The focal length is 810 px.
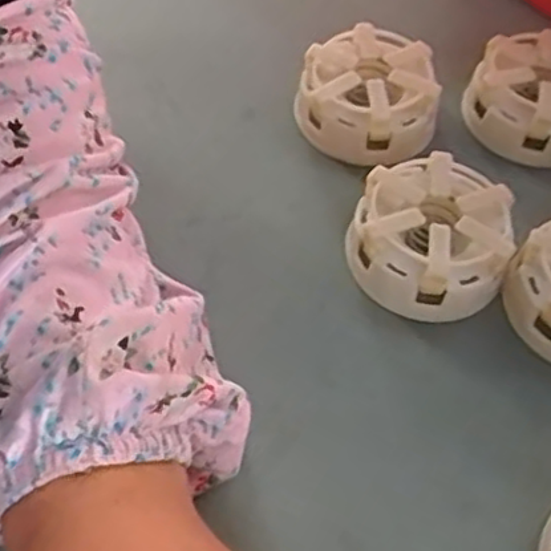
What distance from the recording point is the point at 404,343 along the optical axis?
32.7 centimetres

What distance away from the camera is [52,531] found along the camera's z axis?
21.6 centimetres

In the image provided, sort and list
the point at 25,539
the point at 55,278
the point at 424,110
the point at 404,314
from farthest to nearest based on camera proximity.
1. the point at 424,110
2. the point at 404,314
3. the point at 55,278
4. the point at 25,539

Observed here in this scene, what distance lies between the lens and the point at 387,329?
331 millimetres

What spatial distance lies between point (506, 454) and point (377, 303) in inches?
3.08

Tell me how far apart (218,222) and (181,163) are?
0.04m

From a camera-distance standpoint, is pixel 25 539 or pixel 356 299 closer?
pixel 25 539

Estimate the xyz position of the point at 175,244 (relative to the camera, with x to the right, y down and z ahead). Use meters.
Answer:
(-0.042, -0.013, 0.341)

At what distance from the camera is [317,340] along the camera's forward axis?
0.33 m

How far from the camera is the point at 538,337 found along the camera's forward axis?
0.32 m

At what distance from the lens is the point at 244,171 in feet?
1.21

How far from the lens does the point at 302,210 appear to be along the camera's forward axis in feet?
1.18

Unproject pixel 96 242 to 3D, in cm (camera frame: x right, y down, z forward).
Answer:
(-6.0, -1.1, 27.2)

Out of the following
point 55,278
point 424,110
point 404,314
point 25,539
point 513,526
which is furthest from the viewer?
point 424,110

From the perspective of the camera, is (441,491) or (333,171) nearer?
(441,491)

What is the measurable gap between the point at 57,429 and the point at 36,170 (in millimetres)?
91

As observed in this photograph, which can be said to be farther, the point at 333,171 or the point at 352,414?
the point at 333,171

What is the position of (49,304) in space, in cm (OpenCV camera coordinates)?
(-6.9, 0.9, 24.9)

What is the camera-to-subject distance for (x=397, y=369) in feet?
1.05

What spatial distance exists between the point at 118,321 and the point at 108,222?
49mm

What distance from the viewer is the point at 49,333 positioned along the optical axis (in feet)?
0.80

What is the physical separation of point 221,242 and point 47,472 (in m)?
0.15

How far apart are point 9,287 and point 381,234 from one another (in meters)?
0.14
